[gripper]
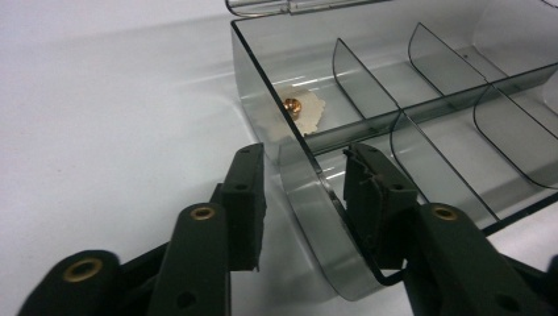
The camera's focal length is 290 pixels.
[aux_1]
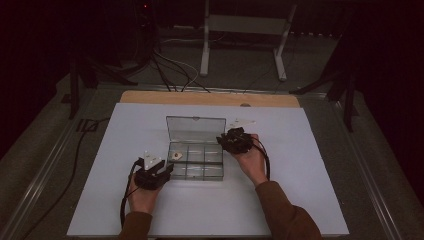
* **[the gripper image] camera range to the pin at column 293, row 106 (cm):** 15.0
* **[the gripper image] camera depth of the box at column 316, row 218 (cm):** 9.7
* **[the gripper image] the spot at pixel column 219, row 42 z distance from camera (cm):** 19.1
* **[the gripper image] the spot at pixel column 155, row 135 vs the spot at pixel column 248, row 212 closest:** spot at pixel column 248, row 212
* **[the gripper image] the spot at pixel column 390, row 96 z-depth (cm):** 13.5
